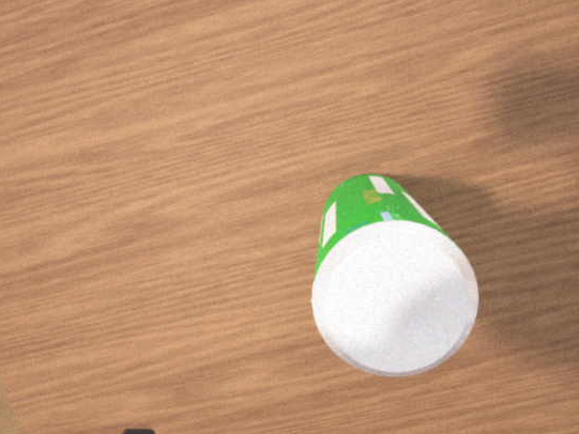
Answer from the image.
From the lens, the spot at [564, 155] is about 26.1 cm away.
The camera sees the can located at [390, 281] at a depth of 14.8 cm.
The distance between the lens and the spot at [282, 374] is 30.5 cm.
